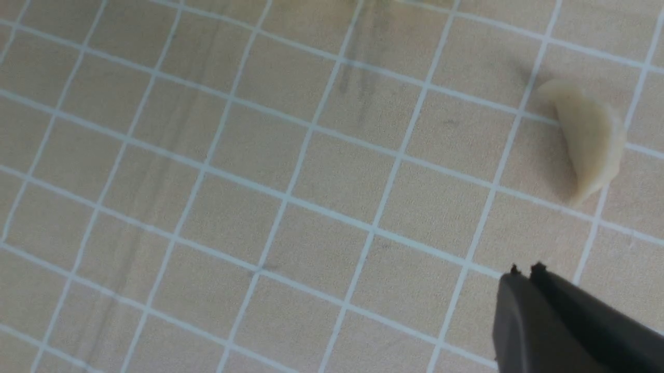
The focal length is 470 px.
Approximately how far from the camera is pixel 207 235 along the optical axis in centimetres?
24.0

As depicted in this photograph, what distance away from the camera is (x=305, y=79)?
0.803ft

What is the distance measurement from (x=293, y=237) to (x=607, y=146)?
15.5 centimetres

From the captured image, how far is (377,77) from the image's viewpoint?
241mm

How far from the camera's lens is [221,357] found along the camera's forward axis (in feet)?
0.760

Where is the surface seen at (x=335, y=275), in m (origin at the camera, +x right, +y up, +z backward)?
(0.001, -0.042, -0.232)

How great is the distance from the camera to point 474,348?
0.221 metres

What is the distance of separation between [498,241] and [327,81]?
11.7 centimetres

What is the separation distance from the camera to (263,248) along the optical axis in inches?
9.32

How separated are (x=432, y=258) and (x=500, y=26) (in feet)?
0.397

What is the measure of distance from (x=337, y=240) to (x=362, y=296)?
0.030 meters

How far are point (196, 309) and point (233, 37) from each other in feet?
0.466

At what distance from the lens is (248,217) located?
239mm

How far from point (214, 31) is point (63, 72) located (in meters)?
0.085

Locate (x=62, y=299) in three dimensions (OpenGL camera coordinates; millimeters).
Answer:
(-139, -55, -241)

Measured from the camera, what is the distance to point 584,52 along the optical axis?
0.229 m

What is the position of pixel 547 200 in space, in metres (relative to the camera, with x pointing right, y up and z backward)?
(0.101, -0.004, -0.225)

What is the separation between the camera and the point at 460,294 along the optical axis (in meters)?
0.225
